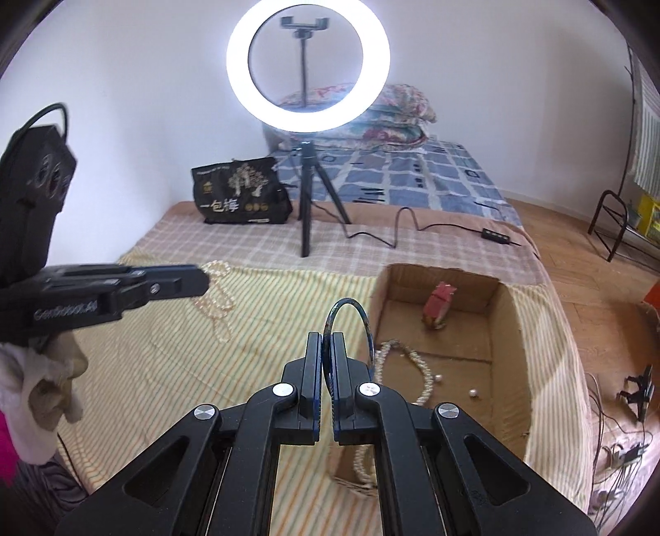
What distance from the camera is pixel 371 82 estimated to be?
0.273m

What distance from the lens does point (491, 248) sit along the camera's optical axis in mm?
420

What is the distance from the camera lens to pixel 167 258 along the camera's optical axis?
478mm

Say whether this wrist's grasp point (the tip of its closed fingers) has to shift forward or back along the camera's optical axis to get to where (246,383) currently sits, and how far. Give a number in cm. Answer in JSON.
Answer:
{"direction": "forward", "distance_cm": 14.0}

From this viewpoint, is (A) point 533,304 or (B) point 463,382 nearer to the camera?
(B) point 463,382

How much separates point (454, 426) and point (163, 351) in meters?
0.374

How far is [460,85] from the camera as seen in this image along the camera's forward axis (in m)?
1.005

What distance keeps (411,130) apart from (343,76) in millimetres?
646

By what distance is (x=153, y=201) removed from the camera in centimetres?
59.1

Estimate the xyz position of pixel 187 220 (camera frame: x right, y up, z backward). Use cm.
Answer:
(-37.1, 14.6, -60.7)

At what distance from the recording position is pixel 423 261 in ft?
1.350

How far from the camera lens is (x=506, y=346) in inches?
8.94

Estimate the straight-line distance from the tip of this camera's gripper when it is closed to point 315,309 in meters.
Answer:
0.221

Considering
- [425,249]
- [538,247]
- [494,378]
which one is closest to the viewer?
[494,378]

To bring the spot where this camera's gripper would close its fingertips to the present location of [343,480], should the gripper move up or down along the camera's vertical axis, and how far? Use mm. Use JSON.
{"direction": "down", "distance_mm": 156}

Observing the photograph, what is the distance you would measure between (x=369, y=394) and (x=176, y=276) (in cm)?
12.0

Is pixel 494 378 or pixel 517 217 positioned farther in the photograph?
pixel 517 217

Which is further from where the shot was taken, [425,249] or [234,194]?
[234,194]

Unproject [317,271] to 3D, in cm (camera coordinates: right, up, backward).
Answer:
(-1.1, 0.4, -39.8)

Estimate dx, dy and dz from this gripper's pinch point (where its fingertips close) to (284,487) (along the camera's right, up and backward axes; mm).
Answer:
(-39, -168, -48)

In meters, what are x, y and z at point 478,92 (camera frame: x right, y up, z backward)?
(0.896, 1.058, -0.992)

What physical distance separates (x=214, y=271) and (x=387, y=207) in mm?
480

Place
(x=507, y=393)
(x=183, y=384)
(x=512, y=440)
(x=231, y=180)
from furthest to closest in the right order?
(x=231, y=180), (x=183, y=384), (x=507, y=393), (x=512, y=440)

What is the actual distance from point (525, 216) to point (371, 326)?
1.504 metres

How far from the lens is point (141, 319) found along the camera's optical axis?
349mm

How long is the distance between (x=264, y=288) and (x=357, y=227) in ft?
0.746

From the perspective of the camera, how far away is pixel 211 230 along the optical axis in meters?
0.549
